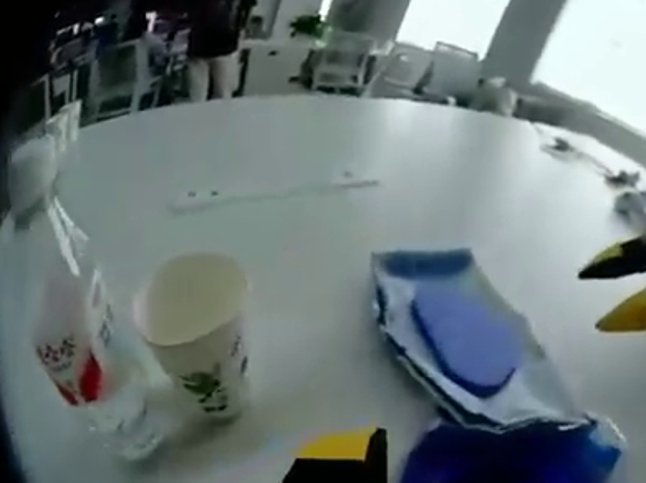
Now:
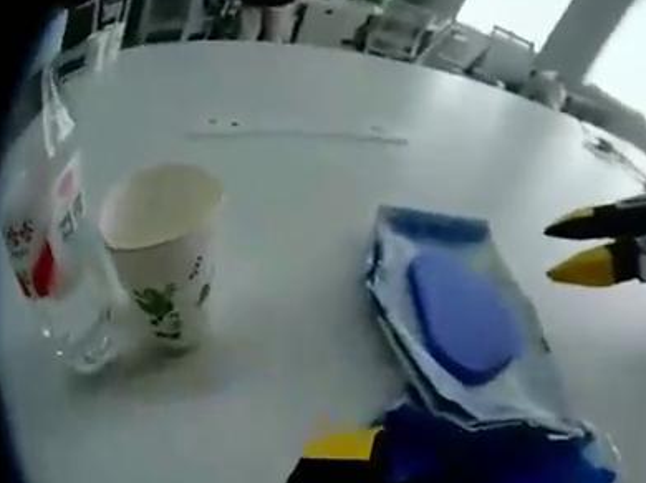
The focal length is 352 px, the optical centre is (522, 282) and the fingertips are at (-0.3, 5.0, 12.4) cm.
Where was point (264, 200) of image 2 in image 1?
[264, 266]
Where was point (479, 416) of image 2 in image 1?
[503, 421]
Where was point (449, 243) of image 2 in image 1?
[441, 276]
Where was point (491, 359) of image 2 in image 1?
[499, 373]
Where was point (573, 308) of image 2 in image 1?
[564, 312]
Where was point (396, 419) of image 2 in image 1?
[432, 437]
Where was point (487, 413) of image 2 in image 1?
[507, 418]
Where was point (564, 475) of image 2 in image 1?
[576, 458]
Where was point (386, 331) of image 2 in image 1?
[408, 367]
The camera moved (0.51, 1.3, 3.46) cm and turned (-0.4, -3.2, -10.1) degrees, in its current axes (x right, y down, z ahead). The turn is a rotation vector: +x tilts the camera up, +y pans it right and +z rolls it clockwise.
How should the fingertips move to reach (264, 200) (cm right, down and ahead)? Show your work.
Match in image 1: (264, 266)
Lens distortion: too large to triangulate
Depth ≈ 22.9 cm
Right of the camera ≈ -21.6 cm
Down from the camera ≈ -6.8 cm
Offset = (right, down, depth) - fingertips = (-21.6, -6.8, 22.9) - (-0.3, 5.0, 12.4) = (-21.3, -11.8, 10.5) cm
Between the fingers? no
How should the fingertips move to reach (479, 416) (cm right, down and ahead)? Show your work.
Match in image 1: (503, 421)
Lens distortion: small
With the camera's turn undone = (503, 421) rotated by (0.4, 3.2, 10.1) degrees = (499, 414)
Parallax in x = 499 - 479 = 20 px
Pixels from centre = 499 - 522 = -23 px
Depth = (focal length × move right - pixels from centre × move ahead) / parallax = (352 × 0.51 - (-23) × 3.46) / 20 = (179.52 - (-79.58)) / 20 = 259.1 / 20 = 13.0 cm
Right of the camera ≈ -1.7 cm
Down from the camera ≈ 5.2 cm
Offset = (right, down, depth) - fingertips = (-1.7, 5.2, 13.0) - (-0.3, 5.0, 12.4) = (-1.4, 0.2, 0.6) cm
Between the fingers? maybe
